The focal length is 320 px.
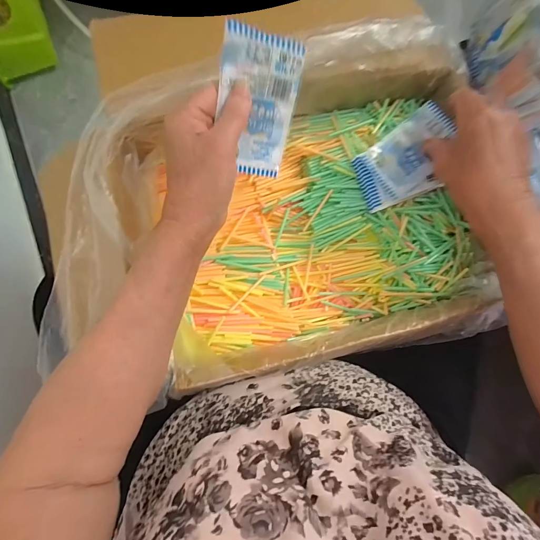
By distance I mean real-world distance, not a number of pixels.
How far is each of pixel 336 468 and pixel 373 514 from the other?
0.032 meters

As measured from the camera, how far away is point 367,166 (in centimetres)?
37.3

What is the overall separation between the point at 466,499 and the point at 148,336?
23.1 cm

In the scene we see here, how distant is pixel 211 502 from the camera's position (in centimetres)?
18.9

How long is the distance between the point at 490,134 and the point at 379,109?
14.8 centimetres

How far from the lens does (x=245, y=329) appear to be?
1.159 ft

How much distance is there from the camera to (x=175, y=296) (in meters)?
0.246

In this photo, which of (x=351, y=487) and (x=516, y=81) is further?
(x=516, y=81)

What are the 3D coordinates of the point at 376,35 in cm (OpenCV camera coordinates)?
(10.7, -23.6, 31.8)

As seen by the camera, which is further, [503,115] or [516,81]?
[516,81]

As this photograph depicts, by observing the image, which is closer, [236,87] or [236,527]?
[236,527]

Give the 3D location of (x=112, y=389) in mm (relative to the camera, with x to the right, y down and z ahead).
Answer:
(-107, 81, 216)

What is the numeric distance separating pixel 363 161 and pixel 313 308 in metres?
0.183

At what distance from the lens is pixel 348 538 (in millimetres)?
185

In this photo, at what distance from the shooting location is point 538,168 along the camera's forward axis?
402 millimetres

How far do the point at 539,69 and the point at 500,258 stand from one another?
0.686 feet

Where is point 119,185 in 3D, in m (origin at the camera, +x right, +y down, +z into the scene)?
(-0.134, -0.076, 0.282)

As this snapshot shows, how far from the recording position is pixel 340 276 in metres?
0.390

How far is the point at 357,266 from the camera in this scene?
39.0cm

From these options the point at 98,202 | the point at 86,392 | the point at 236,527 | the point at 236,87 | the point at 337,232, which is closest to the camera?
the point at 236,527

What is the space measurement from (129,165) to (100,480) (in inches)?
9.98

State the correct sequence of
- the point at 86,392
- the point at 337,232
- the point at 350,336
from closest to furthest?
the point at 86,392
the point at 350,336
the point at 337,232

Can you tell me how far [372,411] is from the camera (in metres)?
0.287
